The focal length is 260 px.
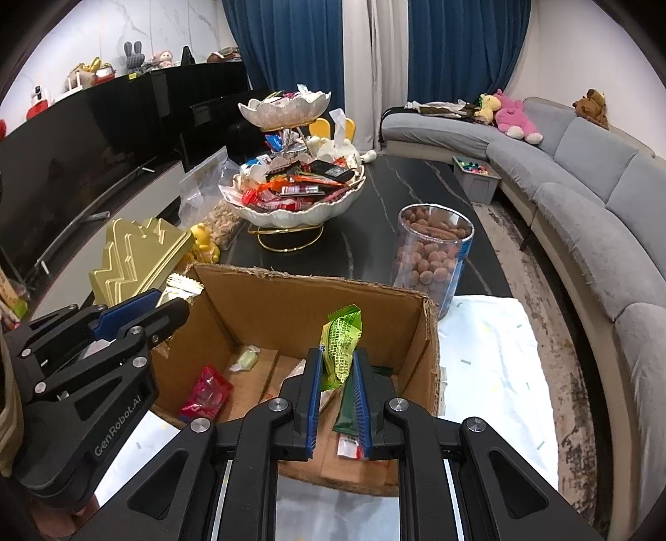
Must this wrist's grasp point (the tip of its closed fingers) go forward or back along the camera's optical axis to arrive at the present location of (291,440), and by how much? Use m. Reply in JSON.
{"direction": "back", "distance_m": 0.066}

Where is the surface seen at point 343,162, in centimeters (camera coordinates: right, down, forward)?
(1.4, -25.7, 49.1)

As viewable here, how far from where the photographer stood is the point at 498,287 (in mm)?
393

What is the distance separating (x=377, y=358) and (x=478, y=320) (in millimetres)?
183

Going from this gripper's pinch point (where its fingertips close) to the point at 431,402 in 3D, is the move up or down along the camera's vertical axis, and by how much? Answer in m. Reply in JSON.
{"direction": "down", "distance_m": 0.034}

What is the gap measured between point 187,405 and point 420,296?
0.257 metres

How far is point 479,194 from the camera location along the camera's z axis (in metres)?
1.352

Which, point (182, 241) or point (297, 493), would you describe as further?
point (182, 241)

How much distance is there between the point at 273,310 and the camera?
25.0cm

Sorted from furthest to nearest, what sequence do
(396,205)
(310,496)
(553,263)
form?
(553,263) → (396,205) → (310,496)

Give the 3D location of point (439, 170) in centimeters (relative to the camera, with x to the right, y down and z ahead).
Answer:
(35.4, -40.1, 77.4)

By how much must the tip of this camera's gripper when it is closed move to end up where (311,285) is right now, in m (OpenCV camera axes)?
(-0.022, -0.037, 0.084)

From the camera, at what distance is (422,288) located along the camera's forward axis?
1.012 ft

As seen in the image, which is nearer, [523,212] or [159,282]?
[159,282]

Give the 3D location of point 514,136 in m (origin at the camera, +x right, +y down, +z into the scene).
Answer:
(1.357, -1.146, 1.355)

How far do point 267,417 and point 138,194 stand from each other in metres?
1.500

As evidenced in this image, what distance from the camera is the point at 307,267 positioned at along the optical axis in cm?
44.9

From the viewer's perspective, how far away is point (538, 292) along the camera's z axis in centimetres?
87.0

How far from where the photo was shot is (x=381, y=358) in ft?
0.883

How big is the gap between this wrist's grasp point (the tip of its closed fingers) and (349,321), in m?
0.022

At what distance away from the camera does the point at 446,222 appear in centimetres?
31.4

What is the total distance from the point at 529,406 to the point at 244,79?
9.954 ft

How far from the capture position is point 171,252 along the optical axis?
336 millimetres

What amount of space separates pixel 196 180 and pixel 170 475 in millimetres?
546

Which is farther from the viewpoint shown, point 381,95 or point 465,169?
point 381,95

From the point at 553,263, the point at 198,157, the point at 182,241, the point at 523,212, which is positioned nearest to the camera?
the point at 182,241

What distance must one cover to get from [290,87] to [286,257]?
230.5cm
